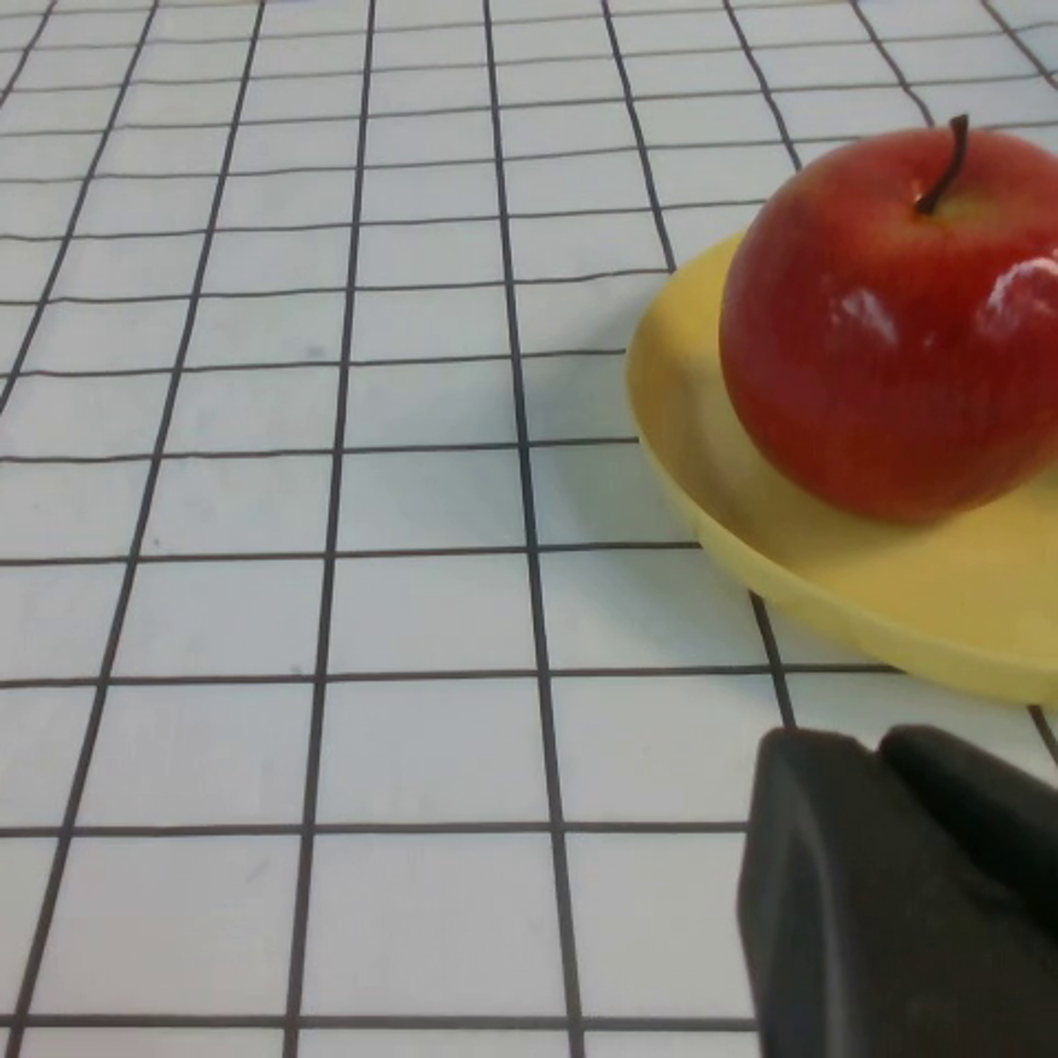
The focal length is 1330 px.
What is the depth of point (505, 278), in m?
0.406
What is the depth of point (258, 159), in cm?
48.1
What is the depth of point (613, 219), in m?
0.425
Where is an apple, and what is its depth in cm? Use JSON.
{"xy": [889, 314], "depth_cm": 26.2}
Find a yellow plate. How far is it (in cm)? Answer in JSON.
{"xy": [953, 600], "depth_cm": 29.0}
